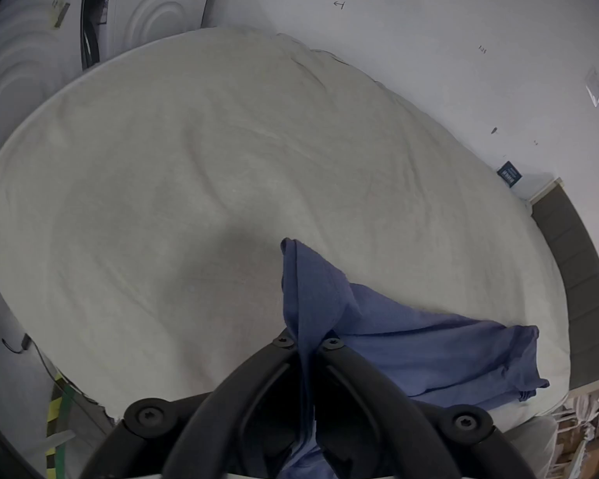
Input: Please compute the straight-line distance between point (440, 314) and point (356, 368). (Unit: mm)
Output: 266
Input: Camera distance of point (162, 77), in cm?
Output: 31
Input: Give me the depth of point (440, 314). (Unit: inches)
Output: 10
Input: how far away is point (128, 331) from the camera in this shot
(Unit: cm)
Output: 15
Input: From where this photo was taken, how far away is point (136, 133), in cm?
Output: 24
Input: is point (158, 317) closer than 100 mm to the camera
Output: No
